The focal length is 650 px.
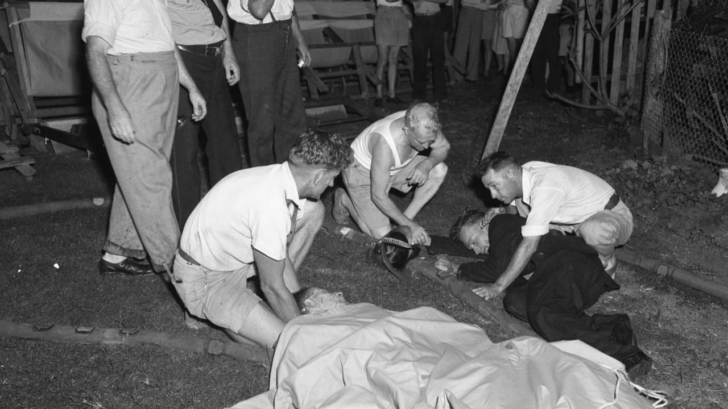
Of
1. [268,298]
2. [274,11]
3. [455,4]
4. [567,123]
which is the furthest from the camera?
[455,4]

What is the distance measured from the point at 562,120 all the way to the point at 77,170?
6502 mm

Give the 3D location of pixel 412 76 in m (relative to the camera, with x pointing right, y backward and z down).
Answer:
(0.85, -11.44, -2.27)

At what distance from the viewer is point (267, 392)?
2979mm

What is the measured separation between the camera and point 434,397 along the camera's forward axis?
8.80 ft

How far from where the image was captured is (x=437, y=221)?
5.92 m

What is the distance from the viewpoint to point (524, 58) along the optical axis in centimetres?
622

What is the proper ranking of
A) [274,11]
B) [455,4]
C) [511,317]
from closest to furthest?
[511,317] < [274,11] < [455,4]

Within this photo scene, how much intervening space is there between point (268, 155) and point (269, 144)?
103 millimetres

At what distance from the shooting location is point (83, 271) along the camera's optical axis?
464 centimetres

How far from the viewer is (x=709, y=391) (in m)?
3.46

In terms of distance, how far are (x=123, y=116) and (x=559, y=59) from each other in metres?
8.44

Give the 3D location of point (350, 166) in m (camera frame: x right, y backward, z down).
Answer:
(-0.11, -5.13, -0.31)

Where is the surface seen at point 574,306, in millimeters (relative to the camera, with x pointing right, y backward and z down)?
(1317, -4047, 640)

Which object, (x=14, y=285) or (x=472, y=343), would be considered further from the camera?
(x=14, y=285)

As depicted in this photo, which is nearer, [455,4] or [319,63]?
[319,63]

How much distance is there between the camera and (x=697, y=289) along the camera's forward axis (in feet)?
15.2

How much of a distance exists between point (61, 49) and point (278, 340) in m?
6.32

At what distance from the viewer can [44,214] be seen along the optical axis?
568 cm

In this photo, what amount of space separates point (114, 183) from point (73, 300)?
2561 mm

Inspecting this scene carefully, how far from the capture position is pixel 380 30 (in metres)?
9.89

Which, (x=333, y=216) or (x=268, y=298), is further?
(x=333, y=216)

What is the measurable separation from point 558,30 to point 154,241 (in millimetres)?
8134
